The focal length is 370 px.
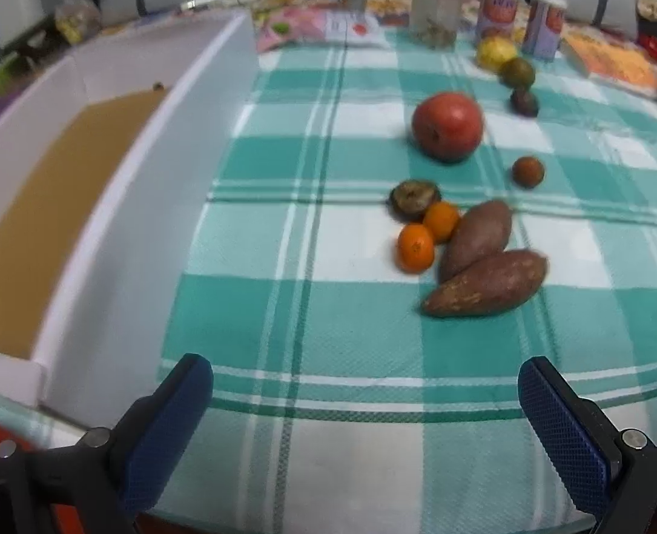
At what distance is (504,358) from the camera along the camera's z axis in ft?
0.717

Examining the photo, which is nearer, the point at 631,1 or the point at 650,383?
the point at 650,383

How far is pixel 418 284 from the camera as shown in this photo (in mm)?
258

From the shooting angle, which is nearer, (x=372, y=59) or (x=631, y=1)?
(x=372, y=59)

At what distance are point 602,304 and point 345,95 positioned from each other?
1.175 ft

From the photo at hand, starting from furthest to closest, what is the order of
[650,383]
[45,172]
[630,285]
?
[45,172], [630,285], [650,383]

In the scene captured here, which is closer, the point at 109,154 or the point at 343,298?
the point at 343,298

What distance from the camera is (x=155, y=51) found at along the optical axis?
0.425m

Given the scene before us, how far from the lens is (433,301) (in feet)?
0.758

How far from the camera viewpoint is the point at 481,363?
8.61 inches

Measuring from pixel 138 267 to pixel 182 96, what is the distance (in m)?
0.137

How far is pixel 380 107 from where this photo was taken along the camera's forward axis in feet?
1.309

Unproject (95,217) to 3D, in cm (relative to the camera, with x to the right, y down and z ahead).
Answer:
(-12.9, -2.5, 17.7)

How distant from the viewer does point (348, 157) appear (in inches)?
13.63

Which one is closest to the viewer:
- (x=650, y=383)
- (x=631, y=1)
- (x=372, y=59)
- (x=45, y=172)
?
(x=650, y=383)

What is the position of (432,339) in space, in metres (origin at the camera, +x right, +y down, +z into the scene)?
(0.066, 0.048, 0.232)

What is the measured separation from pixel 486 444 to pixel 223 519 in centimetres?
16.0

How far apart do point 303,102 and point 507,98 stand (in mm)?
264

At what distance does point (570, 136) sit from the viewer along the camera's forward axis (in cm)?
36.3

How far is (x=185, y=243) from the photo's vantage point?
0.280 m

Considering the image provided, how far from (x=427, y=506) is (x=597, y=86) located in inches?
25.77

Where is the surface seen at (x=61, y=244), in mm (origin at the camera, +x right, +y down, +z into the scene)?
(-265, -18, 299)

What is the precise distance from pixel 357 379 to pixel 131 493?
0.172 metres
